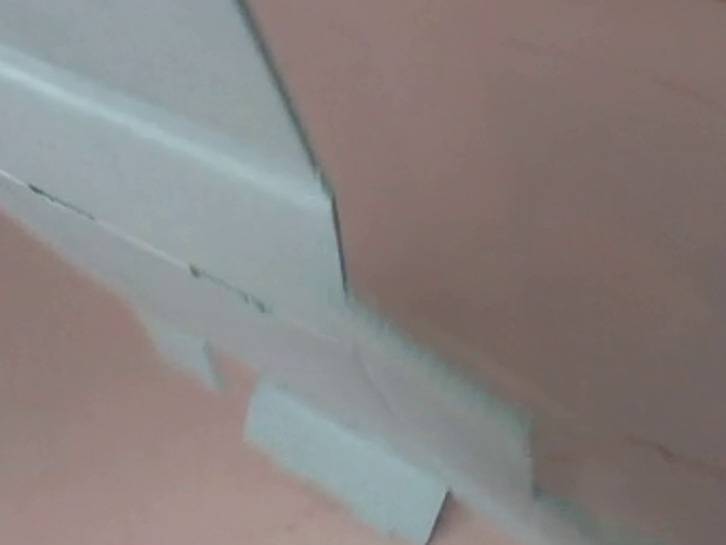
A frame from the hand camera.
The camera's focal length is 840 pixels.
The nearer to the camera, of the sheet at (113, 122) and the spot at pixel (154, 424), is the sheet at (113, 122).
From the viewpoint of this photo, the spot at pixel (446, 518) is 0.350 m away.
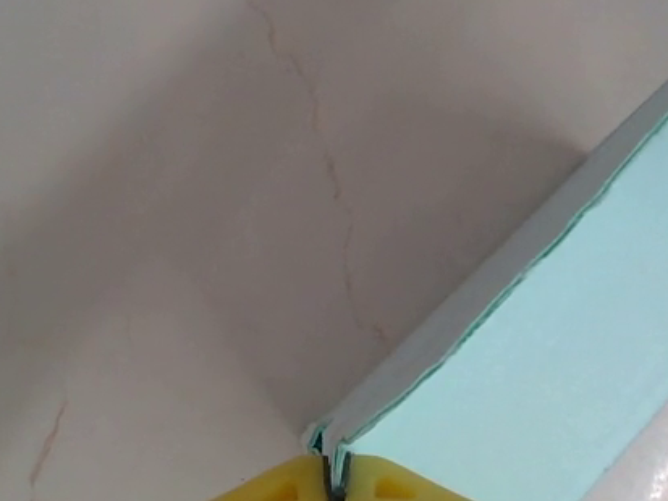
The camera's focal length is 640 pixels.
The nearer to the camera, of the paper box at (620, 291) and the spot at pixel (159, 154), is the paper box at (620, 291).
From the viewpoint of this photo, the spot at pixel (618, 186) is 0.118 m away.
